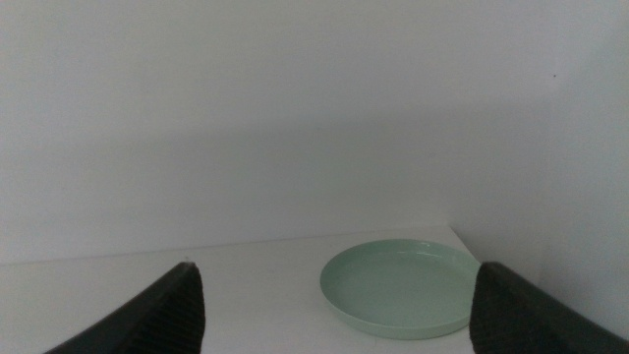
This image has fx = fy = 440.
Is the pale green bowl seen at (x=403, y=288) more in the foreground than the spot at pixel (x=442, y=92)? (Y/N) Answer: Y
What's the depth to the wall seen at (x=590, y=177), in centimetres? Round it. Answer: approximately 57 centimetres
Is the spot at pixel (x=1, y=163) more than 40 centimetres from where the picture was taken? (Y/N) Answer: Y
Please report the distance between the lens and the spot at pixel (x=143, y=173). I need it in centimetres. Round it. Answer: approximately 63 centimetres
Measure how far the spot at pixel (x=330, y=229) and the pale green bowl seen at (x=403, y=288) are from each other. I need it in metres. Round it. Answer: approximately 0.19 metres
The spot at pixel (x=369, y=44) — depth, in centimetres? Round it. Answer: approximately 59 centimetres
